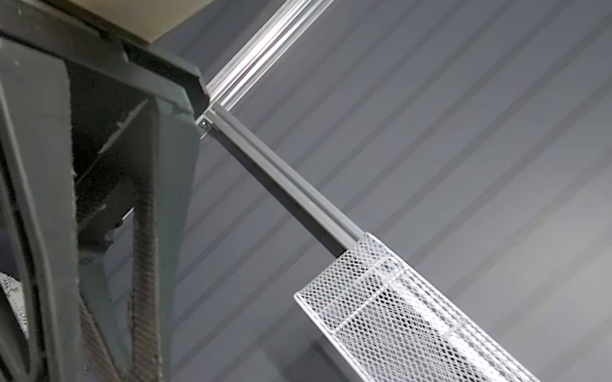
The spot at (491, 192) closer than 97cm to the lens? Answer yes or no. Yes
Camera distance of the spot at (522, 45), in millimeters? 802
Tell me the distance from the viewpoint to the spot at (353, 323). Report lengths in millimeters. 552
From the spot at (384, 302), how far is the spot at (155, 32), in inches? 17.7
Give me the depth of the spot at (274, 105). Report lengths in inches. 35.4
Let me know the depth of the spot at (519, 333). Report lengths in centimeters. 63.0
